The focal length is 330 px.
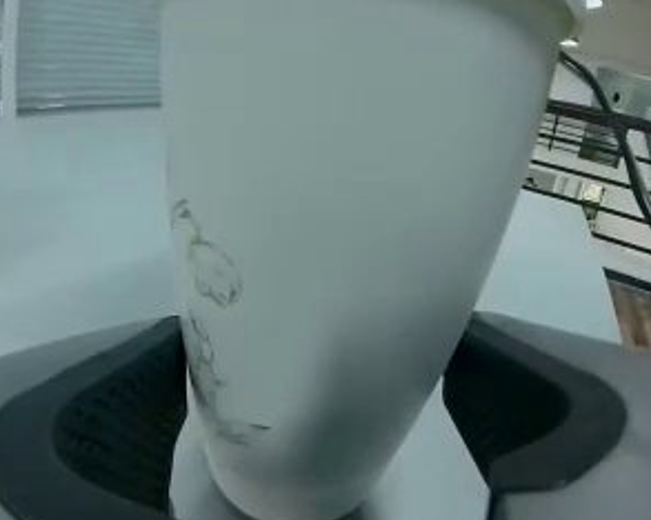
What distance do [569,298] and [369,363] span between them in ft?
1.01

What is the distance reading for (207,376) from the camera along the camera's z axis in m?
0.07

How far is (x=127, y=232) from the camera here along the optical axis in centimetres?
27.5

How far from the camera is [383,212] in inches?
1.64

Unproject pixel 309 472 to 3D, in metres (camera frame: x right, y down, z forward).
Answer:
(-0.004, 0.054, 0.083)

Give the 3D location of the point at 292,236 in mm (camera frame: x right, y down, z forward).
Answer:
(-4, -3, 45)

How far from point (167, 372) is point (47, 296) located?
7.29 inches

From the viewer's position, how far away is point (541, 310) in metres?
0.26

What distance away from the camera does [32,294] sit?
18.7 centimetres

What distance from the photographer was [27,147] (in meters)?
0.40

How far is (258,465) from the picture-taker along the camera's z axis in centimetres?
8.6

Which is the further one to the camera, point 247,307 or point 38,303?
point 38,303

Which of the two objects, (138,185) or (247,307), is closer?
(247,307)

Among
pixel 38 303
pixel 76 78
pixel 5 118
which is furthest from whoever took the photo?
pixel 76 78

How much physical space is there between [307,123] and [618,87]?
4.13 meters

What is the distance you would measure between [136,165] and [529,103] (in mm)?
489

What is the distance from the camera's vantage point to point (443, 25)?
29 mm

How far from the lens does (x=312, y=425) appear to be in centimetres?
7.0

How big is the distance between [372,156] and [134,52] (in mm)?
985

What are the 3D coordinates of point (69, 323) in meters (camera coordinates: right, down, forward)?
(-0.152, 0.047, 0.180)

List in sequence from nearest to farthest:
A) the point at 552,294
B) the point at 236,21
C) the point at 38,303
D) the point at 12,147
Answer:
the point at 236,21 < the point at 38,303 < the point at 552,294 < the point at 12,147

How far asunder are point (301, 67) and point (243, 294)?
3.5 centimetres

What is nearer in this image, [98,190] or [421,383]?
[421,383]
